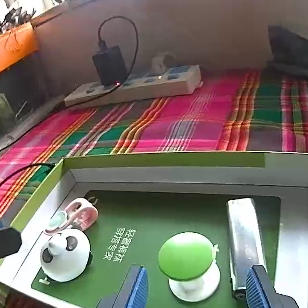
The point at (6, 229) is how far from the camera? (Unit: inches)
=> I'd say 6.1 inches.
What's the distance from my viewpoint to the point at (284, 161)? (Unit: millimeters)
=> Estimated at 191 millimeters.
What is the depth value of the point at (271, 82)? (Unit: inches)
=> Estimated at 15.7 inches.
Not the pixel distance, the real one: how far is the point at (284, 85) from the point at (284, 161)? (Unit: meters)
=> Looks like 0.243 meters.
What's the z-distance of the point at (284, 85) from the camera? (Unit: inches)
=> The point at (284, 85) sits about 15.0 inches away.
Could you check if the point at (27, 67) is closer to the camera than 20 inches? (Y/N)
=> N.
